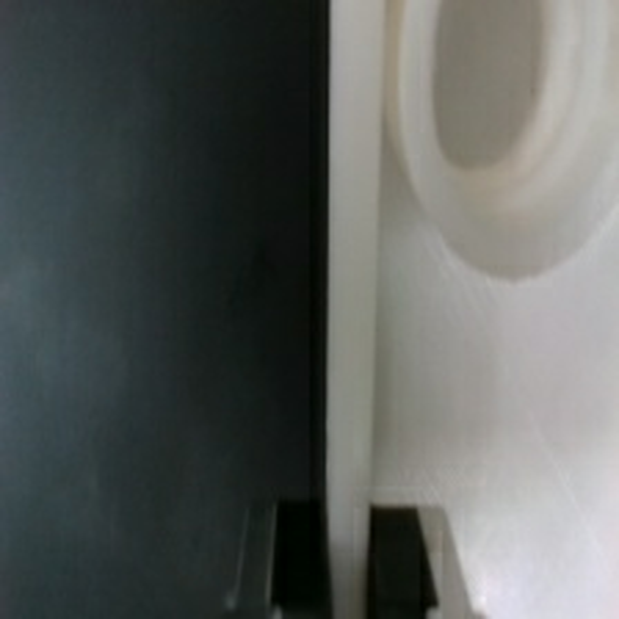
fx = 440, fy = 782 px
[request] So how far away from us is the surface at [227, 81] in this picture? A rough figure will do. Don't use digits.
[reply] Nine centimetres
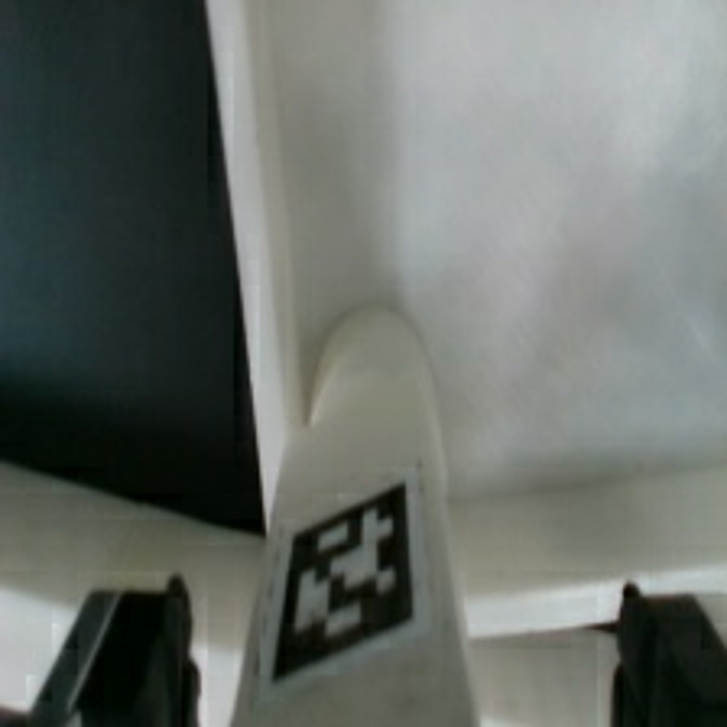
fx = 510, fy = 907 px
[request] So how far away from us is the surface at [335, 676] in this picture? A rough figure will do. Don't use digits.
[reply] Seven centimetres
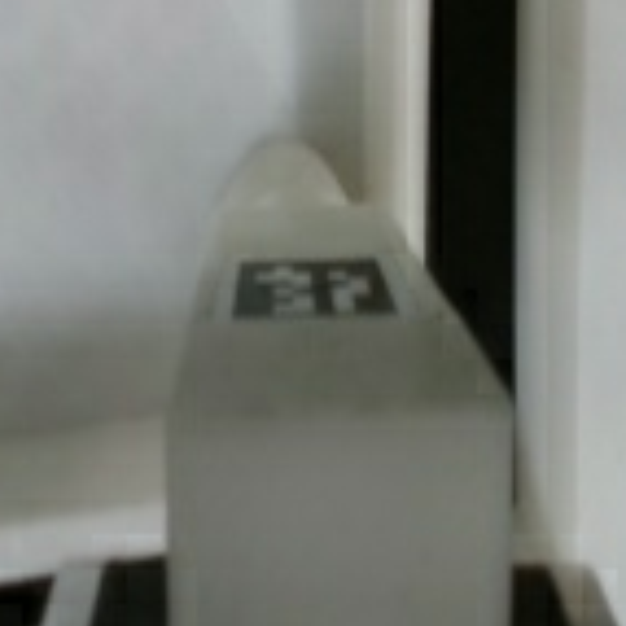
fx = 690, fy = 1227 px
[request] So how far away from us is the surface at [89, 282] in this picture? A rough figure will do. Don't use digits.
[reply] Fifteen centimetres
